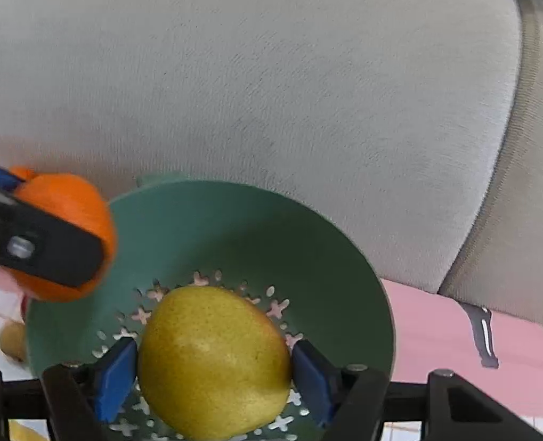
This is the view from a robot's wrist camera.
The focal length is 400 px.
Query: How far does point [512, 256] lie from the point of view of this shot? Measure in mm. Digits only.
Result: 320
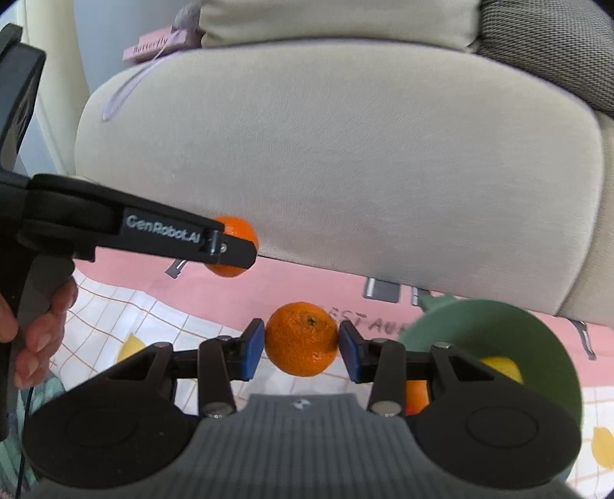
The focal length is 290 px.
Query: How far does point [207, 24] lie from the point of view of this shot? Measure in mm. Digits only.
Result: 318
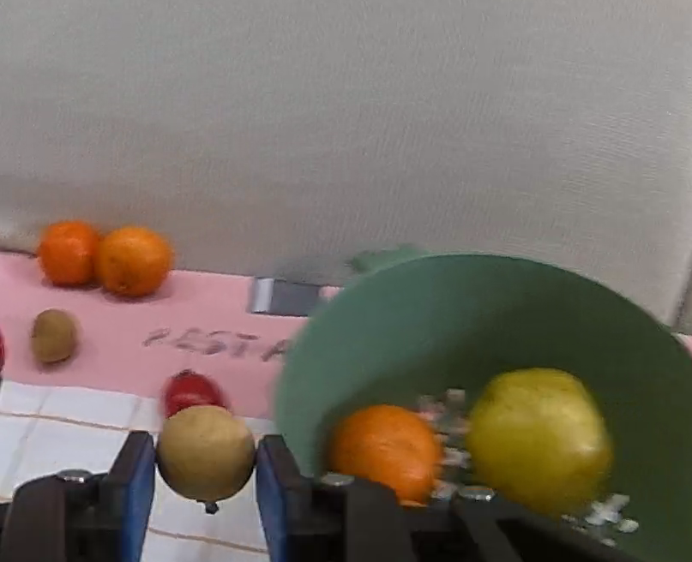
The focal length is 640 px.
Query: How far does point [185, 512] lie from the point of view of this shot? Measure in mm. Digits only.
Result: 250
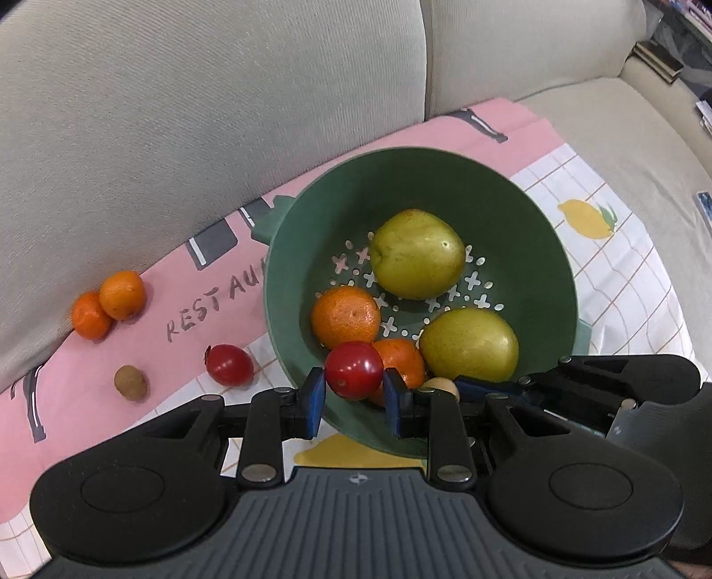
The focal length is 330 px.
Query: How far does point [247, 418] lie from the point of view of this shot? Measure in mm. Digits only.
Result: 84
